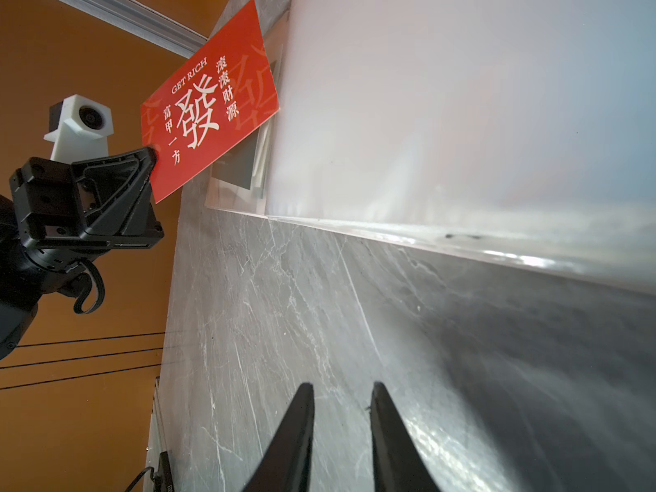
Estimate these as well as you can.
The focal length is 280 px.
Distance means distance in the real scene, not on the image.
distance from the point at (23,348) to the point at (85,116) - 53 cm
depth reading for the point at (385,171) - 11 cm
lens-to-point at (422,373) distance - 11 cm
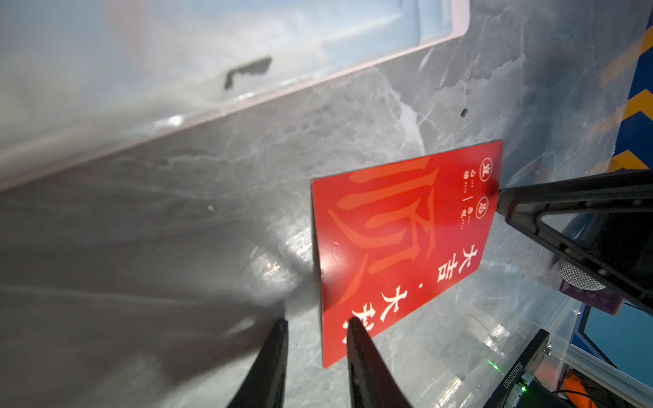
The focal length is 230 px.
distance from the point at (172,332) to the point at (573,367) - 84 cm
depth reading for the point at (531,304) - 29 cm
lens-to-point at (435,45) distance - 10 cm
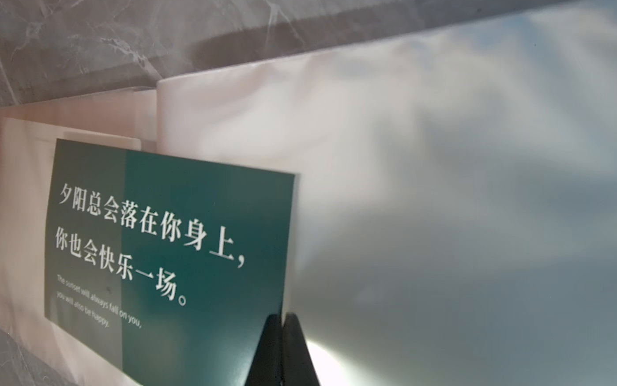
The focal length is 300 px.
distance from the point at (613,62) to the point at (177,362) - 16 cm
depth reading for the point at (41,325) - 17 cm
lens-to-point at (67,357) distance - 16 cm
